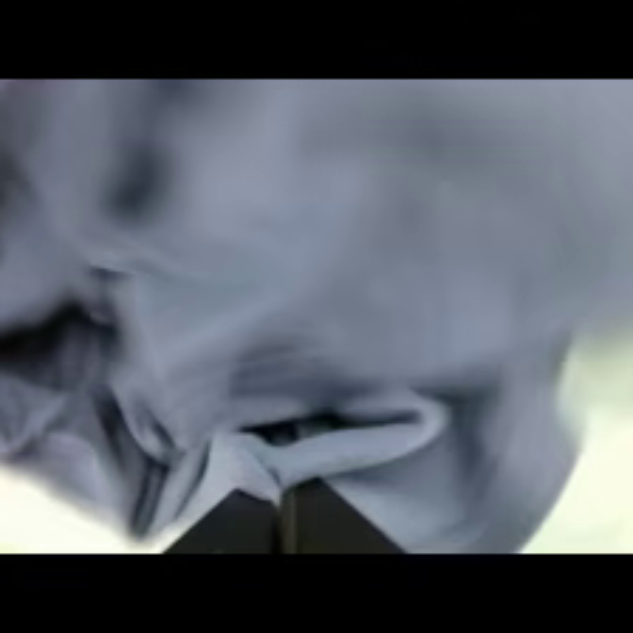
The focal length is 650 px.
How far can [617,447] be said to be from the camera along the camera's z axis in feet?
0.71

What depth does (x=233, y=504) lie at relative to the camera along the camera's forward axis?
0.16 m

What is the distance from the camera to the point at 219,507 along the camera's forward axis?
6.13 inches

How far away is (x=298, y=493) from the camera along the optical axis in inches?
6.60

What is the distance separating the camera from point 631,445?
213 mm

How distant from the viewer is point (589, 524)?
8.94 inches

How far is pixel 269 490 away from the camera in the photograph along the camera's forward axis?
0.17m
